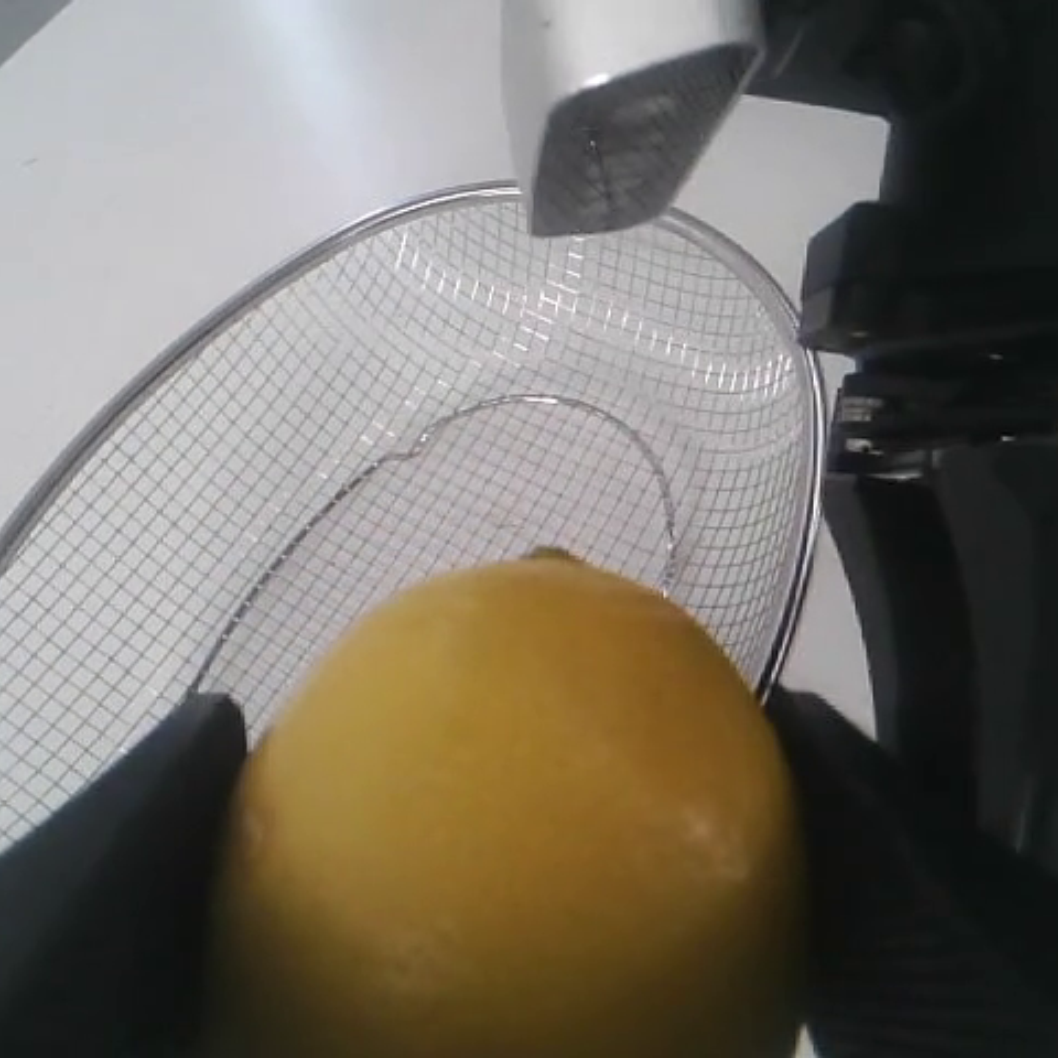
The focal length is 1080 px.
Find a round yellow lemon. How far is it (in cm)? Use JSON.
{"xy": [519, 838], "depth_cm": 8.6}
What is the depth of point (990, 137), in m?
0.13
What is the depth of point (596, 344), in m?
0.35
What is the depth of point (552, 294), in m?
0.35
